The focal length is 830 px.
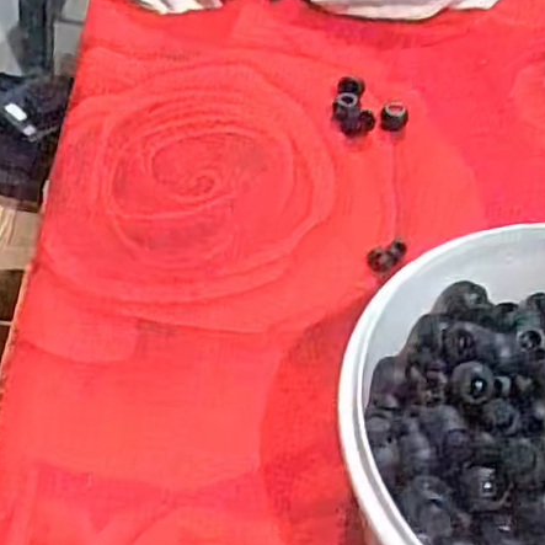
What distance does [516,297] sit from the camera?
333 millimetres

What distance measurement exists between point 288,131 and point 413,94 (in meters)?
0.08

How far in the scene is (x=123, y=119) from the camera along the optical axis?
45.3 cm

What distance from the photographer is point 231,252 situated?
1.315 feet

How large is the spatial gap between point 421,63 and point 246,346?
0.725ft

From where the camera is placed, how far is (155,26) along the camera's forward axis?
0.51 m

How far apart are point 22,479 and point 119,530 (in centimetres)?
4.6

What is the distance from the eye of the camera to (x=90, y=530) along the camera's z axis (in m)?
0.32

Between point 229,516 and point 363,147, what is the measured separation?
21.6 cm

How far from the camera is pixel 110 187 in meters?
0.42

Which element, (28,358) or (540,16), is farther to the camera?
(540,16)

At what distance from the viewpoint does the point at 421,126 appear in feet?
1.49

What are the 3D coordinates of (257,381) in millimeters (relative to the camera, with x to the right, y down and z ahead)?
(-6, 47, 356)

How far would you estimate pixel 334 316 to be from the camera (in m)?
0.38

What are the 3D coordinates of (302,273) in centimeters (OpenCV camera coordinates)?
(1.4, 0.0, 39.3)

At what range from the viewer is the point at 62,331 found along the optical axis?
0.37m

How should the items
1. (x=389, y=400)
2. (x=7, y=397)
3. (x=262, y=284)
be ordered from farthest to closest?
1. (x=262, y=284)
2. (x=7, y=397)
3. (x=389, y=400)

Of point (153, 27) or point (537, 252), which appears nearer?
point (537, 252)

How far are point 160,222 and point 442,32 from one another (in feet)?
0.73

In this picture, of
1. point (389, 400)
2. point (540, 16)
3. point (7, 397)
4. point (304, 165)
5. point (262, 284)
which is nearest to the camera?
point (389, 400)

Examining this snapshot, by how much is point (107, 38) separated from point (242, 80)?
0.291 feet

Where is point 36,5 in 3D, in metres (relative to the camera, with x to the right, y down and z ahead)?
(-0.361, -0.409, 1.261)

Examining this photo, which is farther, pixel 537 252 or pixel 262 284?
pixel 262 284
